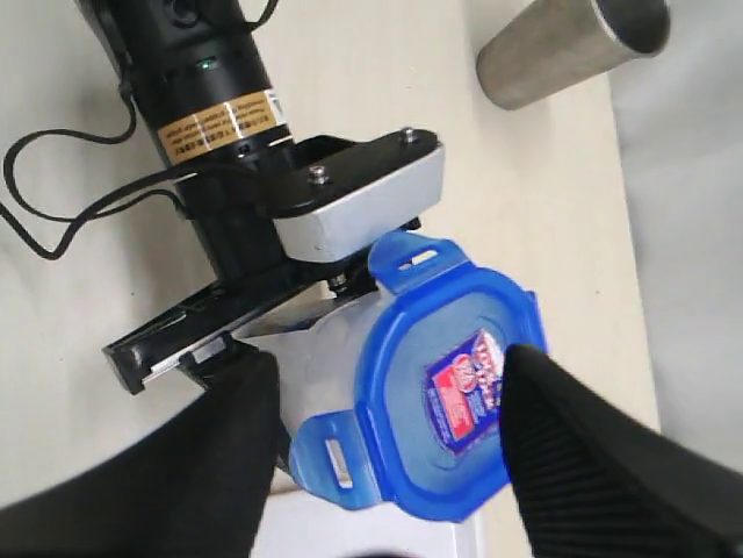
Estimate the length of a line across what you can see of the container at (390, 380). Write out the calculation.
Actual size ≈ 8.8 cm
Edges: (351, 508), (427, 238)
Size in the image = √((427 − 351)² + (508 − 238)²) = 280 px
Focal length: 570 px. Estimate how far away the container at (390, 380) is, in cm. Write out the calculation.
Depth = focal length × actual size ÷ size in the image = 570 × 8.8 ÷ 280 = 17.9 cm
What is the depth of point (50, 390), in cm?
29.4
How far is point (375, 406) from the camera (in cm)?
16.2
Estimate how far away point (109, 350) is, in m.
0.222
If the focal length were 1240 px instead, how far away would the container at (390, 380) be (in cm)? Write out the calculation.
Depth = focal length × actual size ÷ size in the image = 1240 × 8.8 ÷ 280 = 39.0 cm
